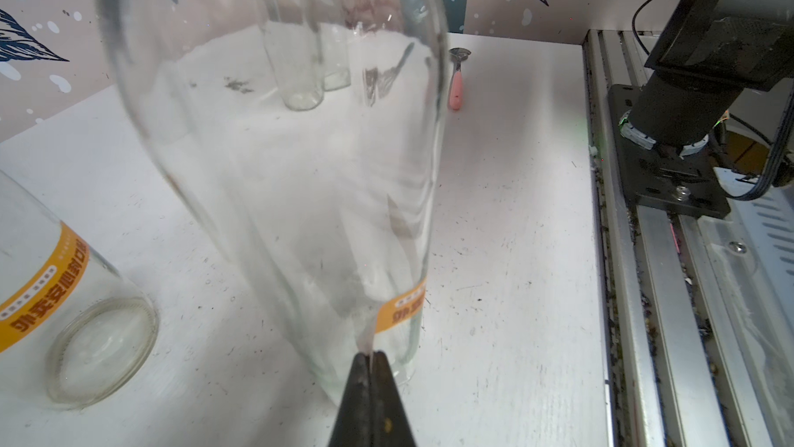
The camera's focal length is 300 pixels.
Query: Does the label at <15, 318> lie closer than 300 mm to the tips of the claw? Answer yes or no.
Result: Yes
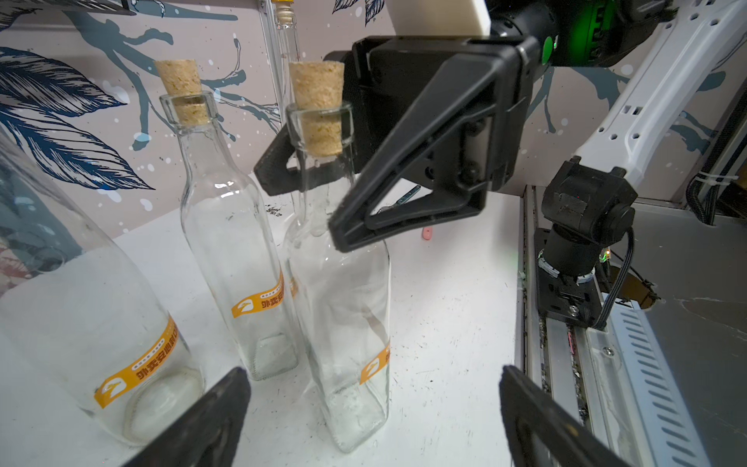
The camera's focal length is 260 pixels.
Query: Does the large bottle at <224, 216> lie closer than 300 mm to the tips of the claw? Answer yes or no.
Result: Yes
